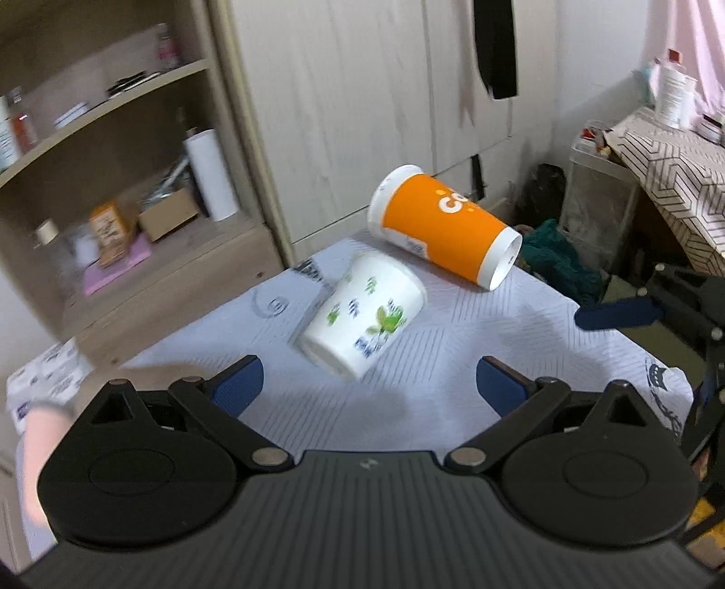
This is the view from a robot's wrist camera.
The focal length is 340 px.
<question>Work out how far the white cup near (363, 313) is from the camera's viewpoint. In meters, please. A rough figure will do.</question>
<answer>Somewhere near 0.23 metres.</answer>
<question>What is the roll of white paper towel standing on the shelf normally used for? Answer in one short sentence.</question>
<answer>It is normally used for wiping up spills and drying things.</answer>
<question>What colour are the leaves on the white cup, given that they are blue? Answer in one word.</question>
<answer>Green</answer>
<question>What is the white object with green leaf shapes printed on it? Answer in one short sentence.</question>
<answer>It is a cup.</answer>
